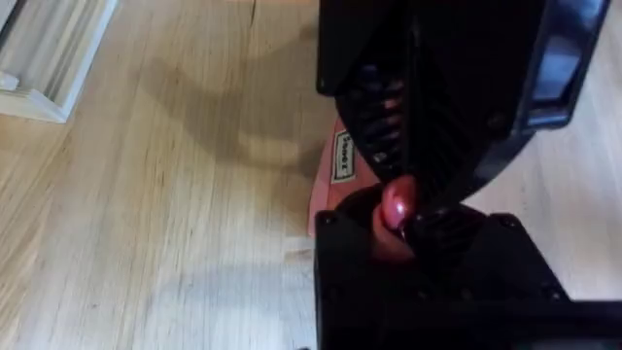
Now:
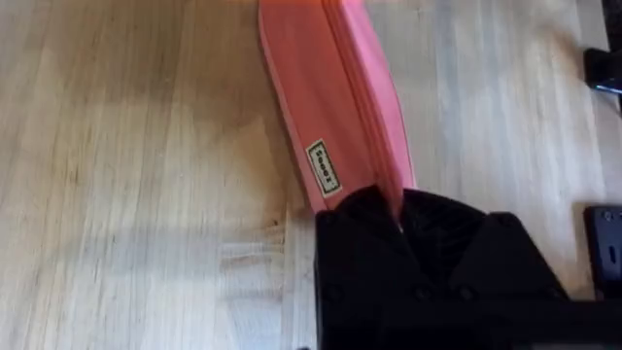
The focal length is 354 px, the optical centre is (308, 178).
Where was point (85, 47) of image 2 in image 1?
[170, 72]
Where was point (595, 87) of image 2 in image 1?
out of view
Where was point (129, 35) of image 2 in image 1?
[204, 59]
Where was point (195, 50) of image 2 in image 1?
[259, 65]
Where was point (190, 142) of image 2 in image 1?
[255, 146]
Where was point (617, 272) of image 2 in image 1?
out of view
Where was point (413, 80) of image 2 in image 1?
hidden
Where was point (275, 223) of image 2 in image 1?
hidden
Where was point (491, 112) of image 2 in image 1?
hidden
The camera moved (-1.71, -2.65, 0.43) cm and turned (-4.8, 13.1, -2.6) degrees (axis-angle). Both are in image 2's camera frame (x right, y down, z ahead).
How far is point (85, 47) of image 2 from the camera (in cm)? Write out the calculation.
Same point in image 1: (170, 72)
Lens distortion: small
Without the rotation = (170, 72) rotated by (4.8, -13.1, 2.6) degrees = (66, 13)
Parallax in y = 13 - 47 = -34 px
Pixels from centre = 13 - 178 = -165 px
Depth = (focal length * move down - pixels from centre * move ahead) / parallax = (354 * (-2.65) - (-165) * 0.43) / (-34) = (-938.1 - (-70.95)) / (-34) = -867.15 / (-34) = 25.5 cm
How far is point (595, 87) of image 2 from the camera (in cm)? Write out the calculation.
Same point in image 1: out of view, so can't triangulate
Depth ≈ 37.8 cm
